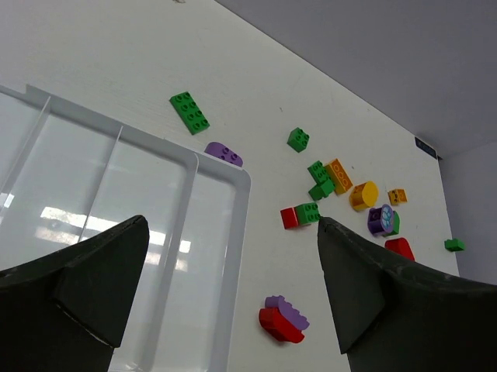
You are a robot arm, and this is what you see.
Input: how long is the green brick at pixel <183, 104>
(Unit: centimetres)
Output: 6.3 centimetres.
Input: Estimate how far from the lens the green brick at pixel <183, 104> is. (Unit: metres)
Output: 0.455 metres.
